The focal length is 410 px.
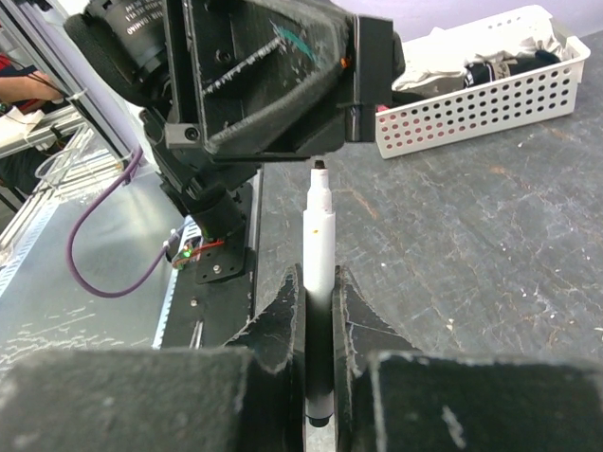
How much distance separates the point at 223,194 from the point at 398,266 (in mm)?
253

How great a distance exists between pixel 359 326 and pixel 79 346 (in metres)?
0.57

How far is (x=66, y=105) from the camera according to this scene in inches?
53.30

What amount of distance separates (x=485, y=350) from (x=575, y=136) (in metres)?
0.33

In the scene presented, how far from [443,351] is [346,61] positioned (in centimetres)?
33.0

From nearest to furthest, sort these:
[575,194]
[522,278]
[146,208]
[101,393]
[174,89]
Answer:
[101,393] → [174,89] → [522,278] → [575,194] → [146,208]

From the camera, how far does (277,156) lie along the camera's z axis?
0.633 ft

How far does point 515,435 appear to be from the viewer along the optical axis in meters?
0.03

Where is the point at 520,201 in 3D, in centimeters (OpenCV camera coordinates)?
(25.7, -2.9, 46.4)

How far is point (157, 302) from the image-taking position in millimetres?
561

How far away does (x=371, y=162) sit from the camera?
2.031 ft

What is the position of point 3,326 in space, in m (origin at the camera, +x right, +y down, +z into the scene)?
(-0.454, 0.154, 0.649)

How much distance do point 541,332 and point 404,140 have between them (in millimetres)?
322

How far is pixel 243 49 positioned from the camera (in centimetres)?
16.9

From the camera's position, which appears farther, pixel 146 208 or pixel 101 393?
pixel 146 208

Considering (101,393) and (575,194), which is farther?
(575,194)

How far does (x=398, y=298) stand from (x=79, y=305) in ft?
1.54

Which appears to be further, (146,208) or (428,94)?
(146,208)

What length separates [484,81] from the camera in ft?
1.75

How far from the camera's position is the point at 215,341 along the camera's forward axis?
18.80 inches

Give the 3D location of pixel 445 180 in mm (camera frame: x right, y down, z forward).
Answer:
(191, -60, 533)

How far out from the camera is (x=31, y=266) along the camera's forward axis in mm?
747

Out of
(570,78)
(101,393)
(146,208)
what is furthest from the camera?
(146,208)
